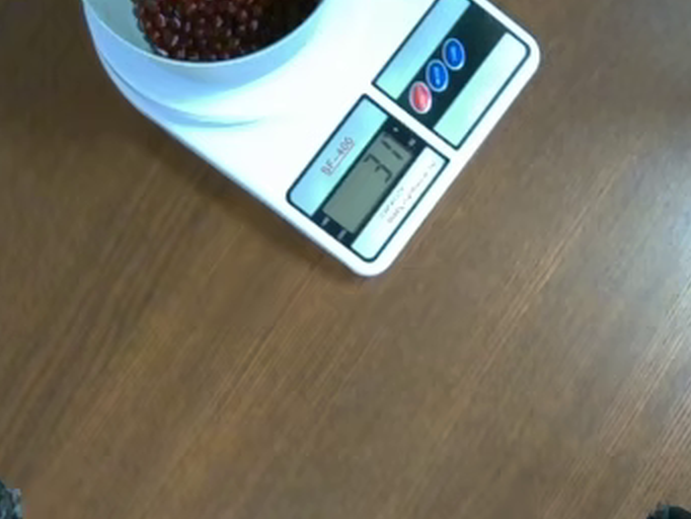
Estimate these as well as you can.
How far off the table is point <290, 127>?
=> 2.4 centimeters
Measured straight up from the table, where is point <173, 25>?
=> 4.7 centimeters
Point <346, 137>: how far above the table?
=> 2.2 centimeters
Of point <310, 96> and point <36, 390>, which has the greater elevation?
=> point <310, 96>
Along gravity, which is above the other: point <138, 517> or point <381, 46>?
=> point <381, 46>
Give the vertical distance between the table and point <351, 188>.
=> 1.9 centimeters
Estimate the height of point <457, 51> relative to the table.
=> 1.9 centimeters
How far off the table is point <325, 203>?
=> 2.0 centimeters
